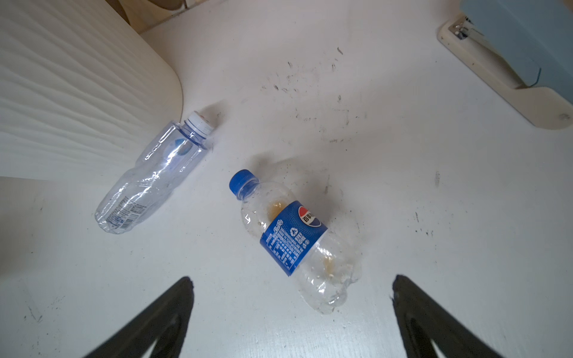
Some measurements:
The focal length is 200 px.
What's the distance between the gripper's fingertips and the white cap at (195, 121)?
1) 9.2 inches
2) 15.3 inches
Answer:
1
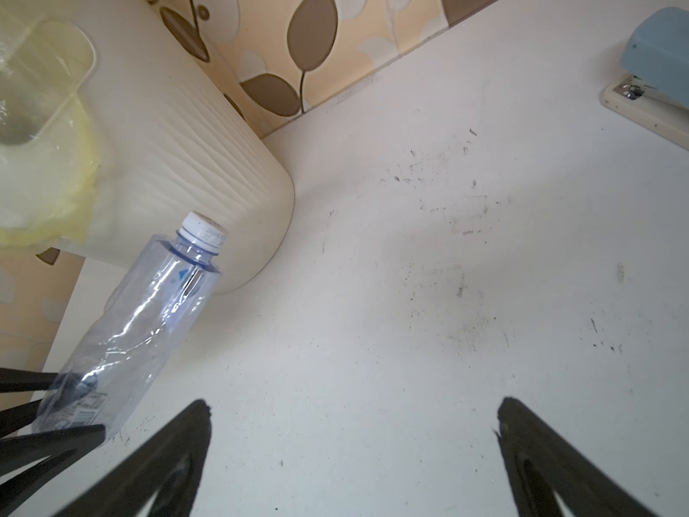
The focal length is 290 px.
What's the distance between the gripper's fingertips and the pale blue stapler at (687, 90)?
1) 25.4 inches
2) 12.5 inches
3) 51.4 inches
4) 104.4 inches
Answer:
2
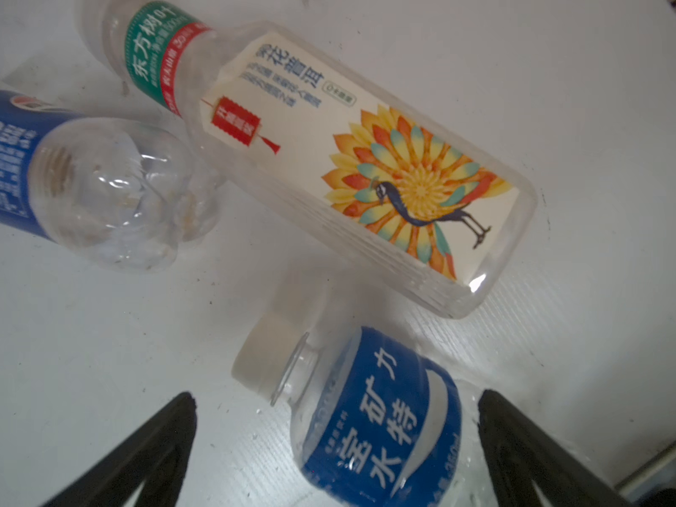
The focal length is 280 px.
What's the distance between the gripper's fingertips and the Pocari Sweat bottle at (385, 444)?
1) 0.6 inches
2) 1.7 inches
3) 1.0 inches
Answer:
3
